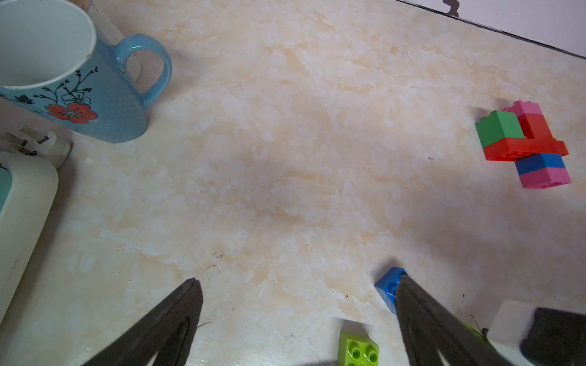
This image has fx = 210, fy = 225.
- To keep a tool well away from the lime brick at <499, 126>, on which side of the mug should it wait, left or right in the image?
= left
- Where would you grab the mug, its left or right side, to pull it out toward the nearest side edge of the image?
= left
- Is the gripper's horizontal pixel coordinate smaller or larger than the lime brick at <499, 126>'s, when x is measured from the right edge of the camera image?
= larger
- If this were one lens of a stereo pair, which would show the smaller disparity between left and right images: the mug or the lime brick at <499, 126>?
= the lime brick
